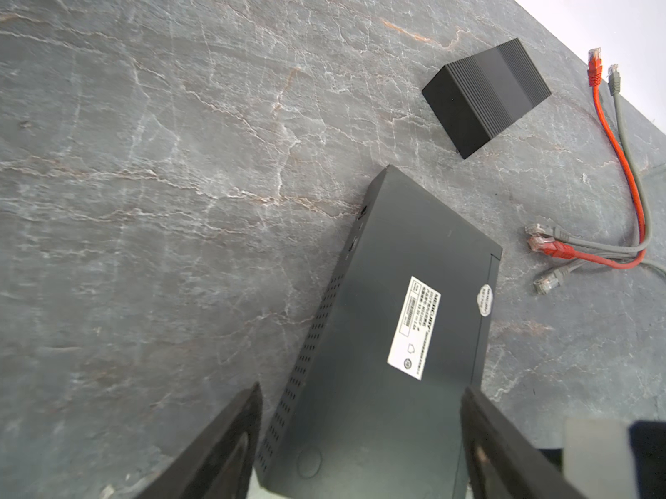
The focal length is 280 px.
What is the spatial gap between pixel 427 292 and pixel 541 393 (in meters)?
0.14

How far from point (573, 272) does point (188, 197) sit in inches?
12.85

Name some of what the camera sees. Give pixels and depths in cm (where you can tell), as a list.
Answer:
- small black box (486, 95): 22.2 cm
- red cable (557, 250)

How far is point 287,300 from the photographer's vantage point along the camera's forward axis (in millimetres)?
152

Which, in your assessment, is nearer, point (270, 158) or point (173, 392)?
point (173, 392)

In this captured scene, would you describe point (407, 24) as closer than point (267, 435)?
No

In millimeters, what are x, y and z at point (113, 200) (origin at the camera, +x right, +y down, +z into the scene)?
(-99, -21, 136)

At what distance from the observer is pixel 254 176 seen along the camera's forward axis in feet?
0.53

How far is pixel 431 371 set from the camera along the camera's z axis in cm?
14.5

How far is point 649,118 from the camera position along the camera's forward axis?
476 millimetres

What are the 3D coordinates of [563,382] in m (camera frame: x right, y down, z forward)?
(0.186, 0.100, 0.214)

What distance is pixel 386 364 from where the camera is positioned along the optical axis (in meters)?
0.14

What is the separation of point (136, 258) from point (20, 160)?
0.189 feet

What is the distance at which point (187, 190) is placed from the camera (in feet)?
0.49

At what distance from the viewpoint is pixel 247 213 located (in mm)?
156

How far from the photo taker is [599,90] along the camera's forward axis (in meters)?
0.39

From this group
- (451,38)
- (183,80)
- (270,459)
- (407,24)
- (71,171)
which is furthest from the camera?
(451,38)

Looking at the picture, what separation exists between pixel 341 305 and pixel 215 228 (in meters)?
0.07
